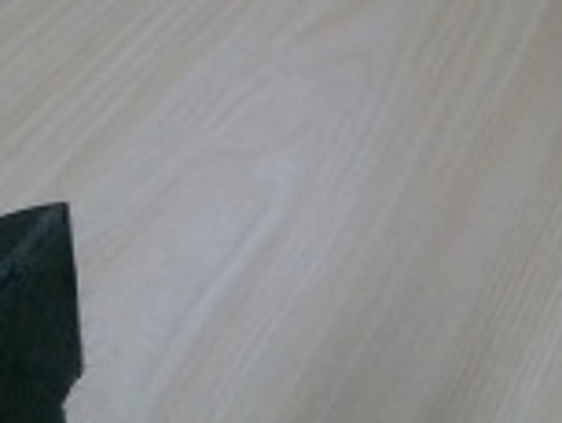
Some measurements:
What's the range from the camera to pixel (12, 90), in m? 0.263
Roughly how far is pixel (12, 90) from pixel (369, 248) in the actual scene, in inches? 5.0
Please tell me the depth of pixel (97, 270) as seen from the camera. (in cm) 22.8
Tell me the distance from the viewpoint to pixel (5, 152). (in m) 0.249
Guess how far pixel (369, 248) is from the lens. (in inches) 9.3
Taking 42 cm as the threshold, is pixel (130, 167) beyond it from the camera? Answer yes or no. no
